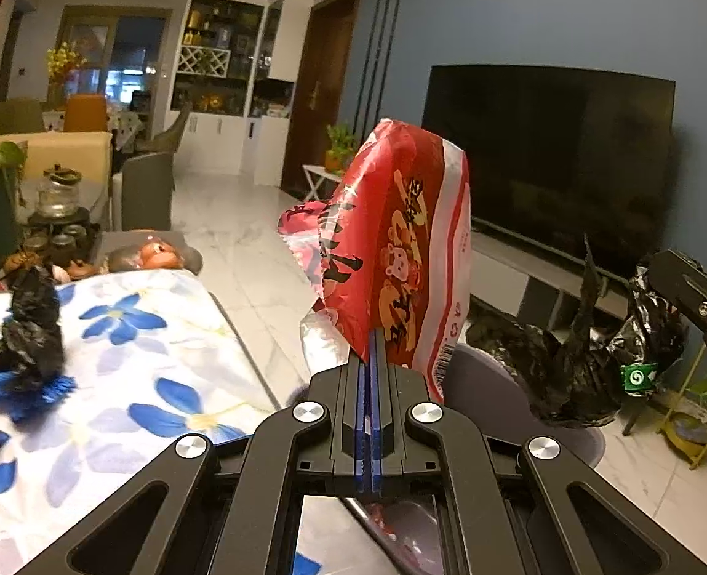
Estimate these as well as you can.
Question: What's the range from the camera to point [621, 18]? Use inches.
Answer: 40.2 inches, roughly.

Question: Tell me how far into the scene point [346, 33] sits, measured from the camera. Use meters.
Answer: Point [346, 33] sits about 2.999 meters away.

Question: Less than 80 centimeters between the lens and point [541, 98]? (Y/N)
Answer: N

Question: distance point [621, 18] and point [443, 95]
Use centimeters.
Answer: They're about 110.1 centimeters apart.

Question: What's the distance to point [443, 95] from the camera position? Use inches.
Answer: 73.7 inches, roughly.

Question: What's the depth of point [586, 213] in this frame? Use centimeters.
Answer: That's 130.8 centimeters.

